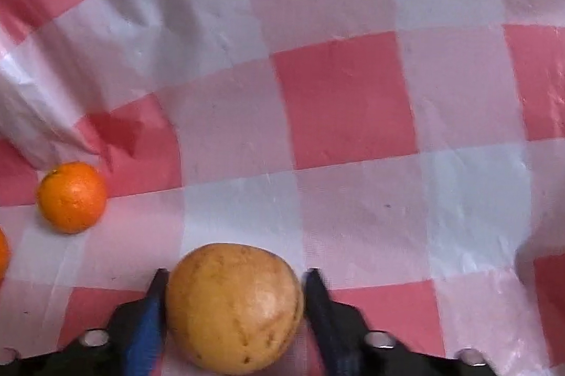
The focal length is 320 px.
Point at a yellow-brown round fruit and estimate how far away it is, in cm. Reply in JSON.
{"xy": [233, 309], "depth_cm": 8.9}
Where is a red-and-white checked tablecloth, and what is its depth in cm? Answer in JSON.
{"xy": [341, 102], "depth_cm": 12.9}
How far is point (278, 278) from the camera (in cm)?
9.7
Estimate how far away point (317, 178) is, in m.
0.139
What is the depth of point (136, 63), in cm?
12.8
